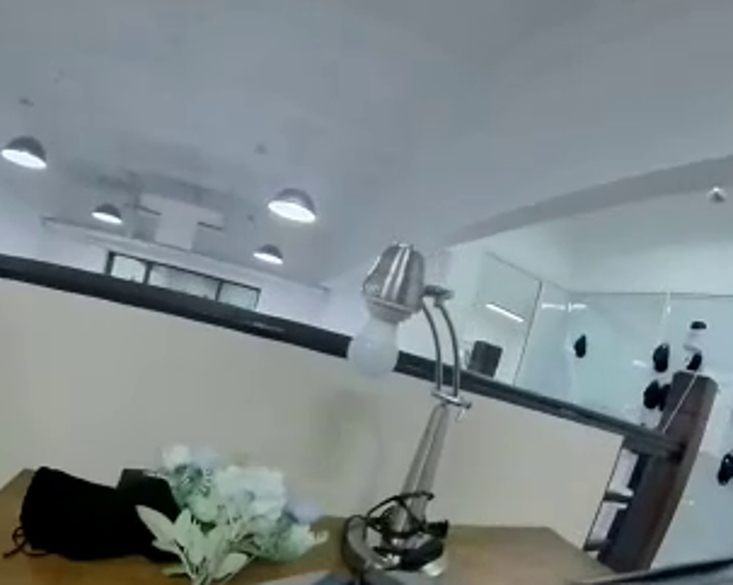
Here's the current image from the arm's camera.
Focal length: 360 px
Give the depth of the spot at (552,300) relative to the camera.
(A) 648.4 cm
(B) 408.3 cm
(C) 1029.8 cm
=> (B)
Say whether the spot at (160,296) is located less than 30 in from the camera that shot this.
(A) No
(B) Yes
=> (B)
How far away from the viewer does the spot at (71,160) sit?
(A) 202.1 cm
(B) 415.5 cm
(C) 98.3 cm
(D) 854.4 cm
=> (B)
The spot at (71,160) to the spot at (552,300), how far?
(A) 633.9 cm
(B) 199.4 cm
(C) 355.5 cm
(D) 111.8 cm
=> (A)
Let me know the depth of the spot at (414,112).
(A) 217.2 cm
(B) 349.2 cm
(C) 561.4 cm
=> (B)
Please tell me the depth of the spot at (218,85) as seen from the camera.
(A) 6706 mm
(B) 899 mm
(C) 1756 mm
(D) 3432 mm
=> (D)
